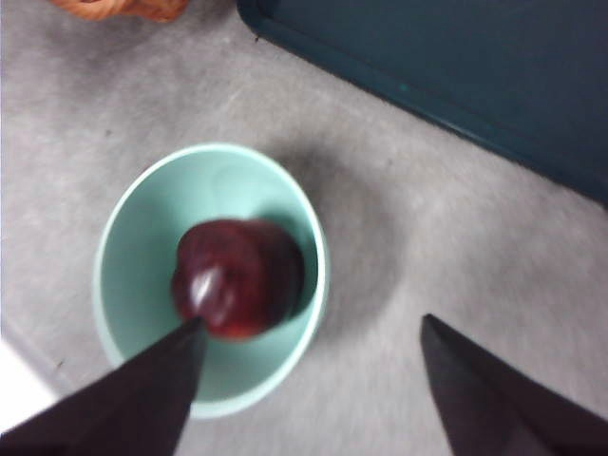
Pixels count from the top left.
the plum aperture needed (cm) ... 6.5
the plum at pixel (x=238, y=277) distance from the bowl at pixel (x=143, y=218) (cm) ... 7.4
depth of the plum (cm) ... 19.2
